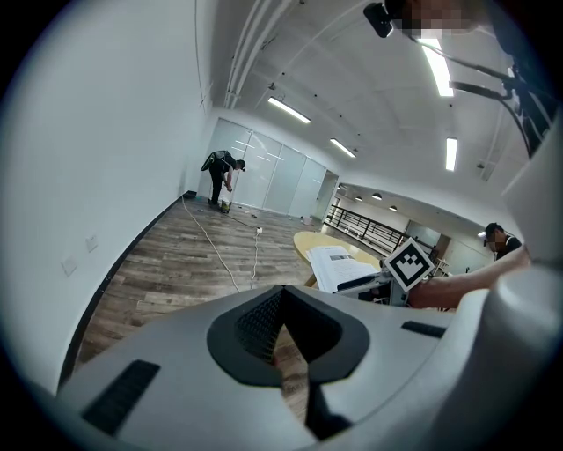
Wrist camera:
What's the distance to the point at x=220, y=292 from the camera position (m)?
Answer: 0.981 m or so.
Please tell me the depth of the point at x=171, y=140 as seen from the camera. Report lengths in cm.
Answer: Looks like 133.1 cm.
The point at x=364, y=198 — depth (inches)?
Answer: It's roughly 215.7 in from the lens.
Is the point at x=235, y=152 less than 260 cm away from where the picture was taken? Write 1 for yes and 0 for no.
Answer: 0
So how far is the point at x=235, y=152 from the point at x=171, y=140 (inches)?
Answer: Roughly 98.1 in.
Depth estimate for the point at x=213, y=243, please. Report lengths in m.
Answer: 1.616 m.
